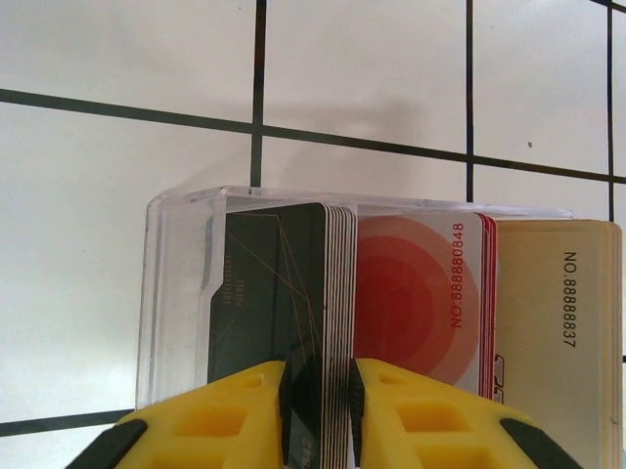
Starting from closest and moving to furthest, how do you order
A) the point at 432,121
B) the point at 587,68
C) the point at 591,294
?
the point at 591,294
the point at 432,121
the point at 587,68

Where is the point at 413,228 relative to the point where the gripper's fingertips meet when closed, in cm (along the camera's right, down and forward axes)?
(2.3, -3.7, 0.4)

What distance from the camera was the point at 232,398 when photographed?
7.2cm

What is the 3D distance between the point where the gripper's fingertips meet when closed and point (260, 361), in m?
0.016

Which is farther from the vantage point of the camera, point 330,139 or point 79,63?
point 330,139

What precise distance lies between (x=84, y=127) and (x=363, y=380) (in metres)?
0.115

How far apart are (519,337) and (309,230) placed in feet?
0.195

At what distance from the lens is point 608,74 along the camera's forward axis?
216 mm

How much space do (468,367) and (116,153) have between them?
0.123 meters

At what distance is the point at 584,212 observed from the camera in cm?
20.5

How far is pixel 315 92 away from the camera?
0.152 meters

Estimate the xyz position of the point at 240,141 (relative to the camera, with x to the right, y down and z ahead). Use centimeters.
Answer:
(-2.7, -3.6, 14.1)

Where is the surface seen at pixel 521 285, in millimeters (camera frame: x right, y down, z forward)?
(52, 12, 96)

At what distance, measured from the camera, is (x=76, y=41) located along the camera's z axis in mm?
124

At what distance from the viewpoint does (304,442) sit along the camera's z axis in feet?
0.287

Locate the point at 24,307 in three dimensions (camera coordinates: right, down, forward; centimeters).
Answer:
(-8.8, 2.1, 11.6)

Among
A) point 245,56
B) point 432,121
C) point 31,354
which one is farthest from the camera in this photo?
point 432,121

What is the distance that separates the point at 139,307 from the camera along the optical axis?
5.02 inches

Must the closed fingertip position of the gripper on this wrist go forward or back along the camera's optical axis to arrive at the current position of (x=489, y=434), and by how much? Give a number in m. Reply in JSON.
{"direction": "back", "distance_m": 0.035}

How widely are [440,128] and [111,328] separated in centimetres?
15.4

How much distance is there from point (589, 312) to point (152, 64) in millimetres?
147

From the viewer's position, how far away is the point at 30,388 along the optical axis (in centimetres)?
11.6

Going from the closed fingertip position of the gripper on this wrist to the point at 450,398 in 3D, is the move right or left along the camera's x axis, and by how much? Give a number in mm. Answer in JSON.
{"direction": "right", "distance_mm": 23}

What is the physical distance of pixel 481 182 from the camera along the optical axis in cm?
18.1

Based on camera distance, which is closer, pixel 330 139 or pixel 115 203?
pixel 115 203

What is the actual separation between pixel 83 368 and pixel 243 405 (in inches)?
3.17

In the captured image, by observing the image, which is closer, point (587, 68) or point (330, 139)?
point (330, 139)
